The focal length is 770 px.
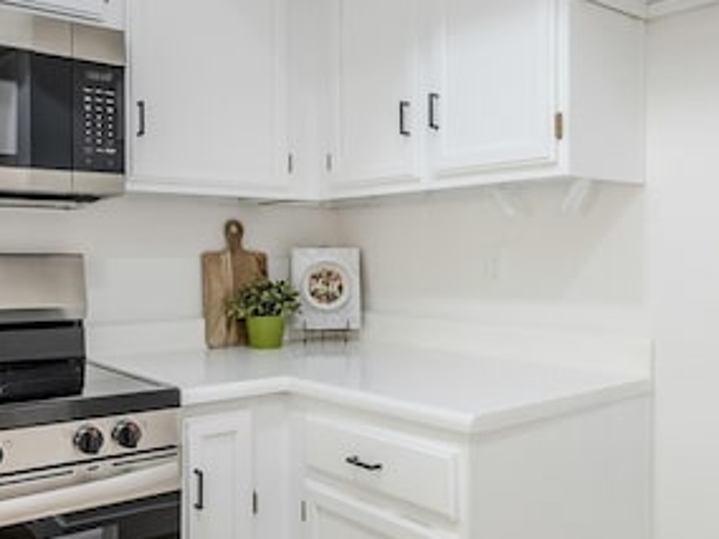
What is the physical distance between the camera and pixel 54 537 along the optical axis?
1.60m

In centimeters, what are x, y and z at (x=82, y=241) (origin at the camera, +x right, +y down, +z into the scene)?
(-83, -9, 234)

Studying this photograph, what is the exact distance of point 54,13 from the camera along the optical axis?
199 cm

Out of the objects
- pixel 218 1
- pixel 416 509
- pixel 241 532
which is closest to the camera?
pixel 416 509

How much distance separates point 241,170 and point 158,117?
299mm

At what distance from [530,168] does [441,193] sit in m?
0.64

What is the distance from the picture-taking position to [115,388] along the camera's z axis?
1777 mm

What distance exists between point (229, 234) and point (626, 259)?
133 cm

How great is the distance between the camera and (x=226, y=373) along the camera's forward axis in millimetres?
2044

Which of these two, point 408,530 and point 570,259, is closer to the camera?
point 408,530

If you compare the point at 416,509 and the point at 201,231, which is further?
the point at 201,231

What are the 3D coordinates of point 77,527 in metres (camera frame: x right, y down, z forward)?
(-0.58, 0.53, 1.63)

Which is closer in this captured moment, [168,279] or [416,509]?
[416,509]

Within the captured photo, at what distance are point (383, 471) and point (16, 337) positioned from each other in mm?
1063

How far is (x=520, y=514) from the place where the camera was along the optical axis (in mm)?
1602

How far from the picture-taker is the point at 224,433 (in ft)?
6.23

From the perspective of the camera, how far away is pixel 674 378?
1.89 m

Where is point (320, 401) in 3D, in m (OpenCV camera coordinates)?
(-0.09, 0.32, 1.90)

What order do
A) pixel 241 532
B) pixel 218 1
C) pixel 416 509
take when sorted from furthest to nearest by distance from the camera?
pixel 218 1
pixel 241 532
pixel 416 509

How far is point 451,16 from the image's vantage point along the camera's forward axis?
201cm

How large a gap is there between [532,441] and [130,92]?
140 centimetres

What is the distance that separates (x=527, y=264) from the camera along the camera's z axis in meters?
2.22

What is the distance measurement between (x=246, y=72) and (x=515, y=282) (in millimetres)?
1030
